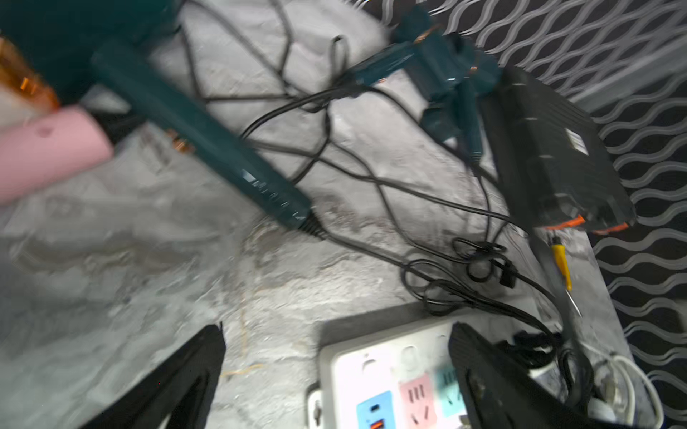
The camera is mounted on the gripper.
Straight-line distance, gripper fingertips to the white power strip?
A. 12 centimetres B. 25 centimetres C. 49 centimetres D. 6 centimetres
A. 12 centimetres
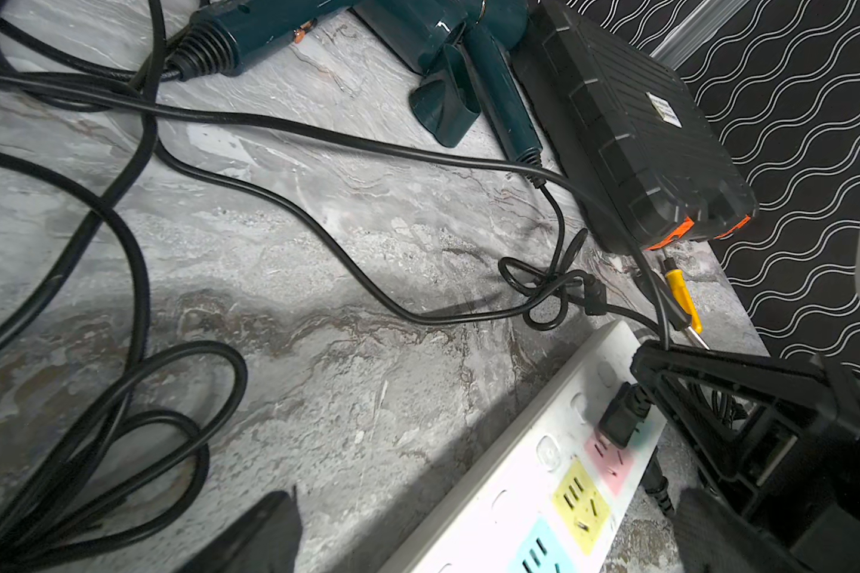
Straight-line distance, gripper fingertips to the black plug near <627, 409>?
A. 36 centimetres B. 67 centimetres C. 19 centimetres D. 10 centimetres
C. 19 centimetres
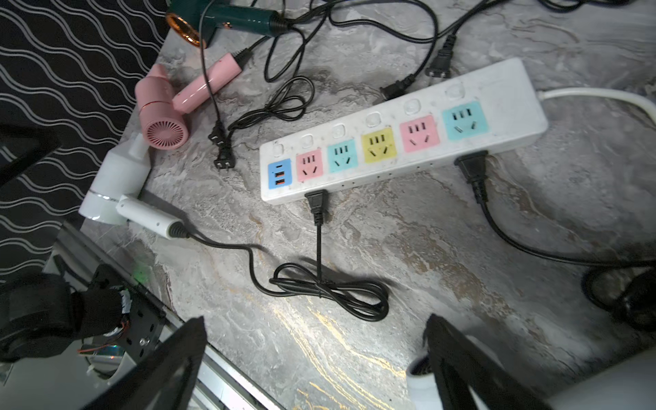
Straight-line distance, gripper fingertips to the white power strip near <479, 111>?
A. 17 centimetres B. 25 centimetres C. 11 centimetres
B. 25 centimetres
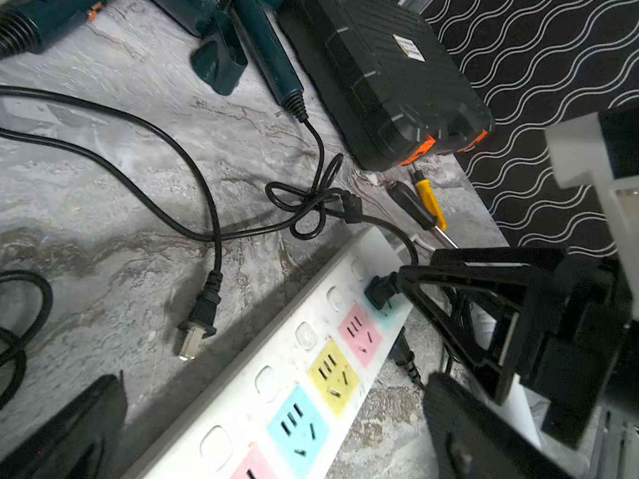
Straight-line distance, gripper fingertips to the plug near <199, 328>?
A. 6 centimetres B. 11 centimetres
B. 11 centimetres
